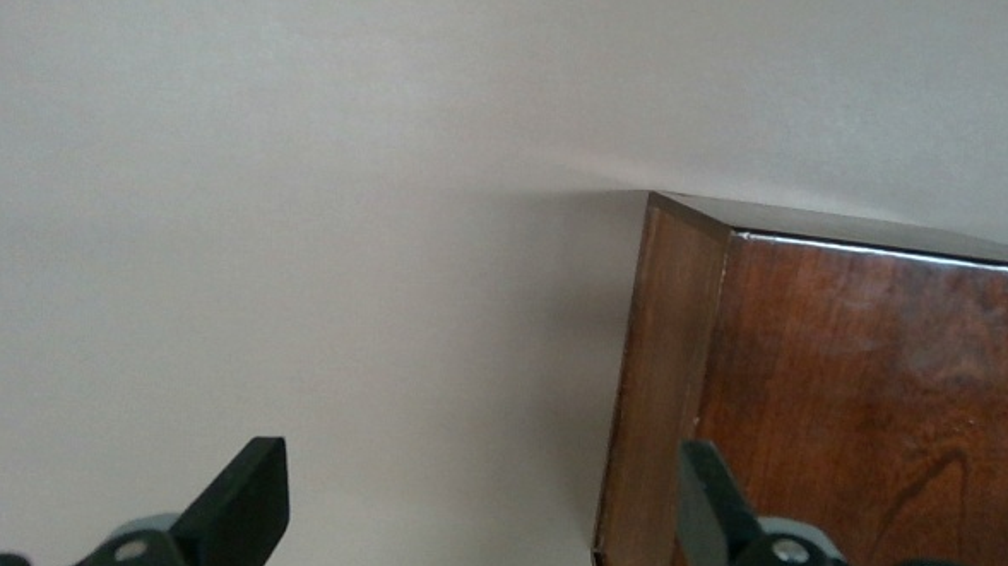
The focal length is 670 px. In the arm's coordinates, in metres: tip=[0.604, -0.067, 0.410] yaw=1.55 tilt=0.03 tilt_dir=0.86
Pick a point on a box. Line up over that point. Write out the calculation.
Box: at (861, 406)
Where the gripper would land: (500, 243)
Offset right in the image ≈ 0.210 m
Offset up in the image ≈ -0.071 m
Image right, in the arm's axes = (cos(yaw), sin(yaw)) = (cos(1.55), sin(1.55)) = (0.021, 1.000)
Image up, in the arm's axes = (-sin(yaw), cos(yaw)) = (-1.000, 0.021)
Move = offset right × image right + offset up × image up = 0.210 × (0.021, 1.000) + (-0.071) × (-1.000, 0.021) = (0.075, 0.209) m
Target = tip + move = (0.604, -0.067) + (0.075, 0.209) = (0.679, 0.142) m
Distance to move = √(0.075² + 0.209²) = 0.222 m
Lined up already (within 0.02 m)? 0.222 ≥ 0.02, so no
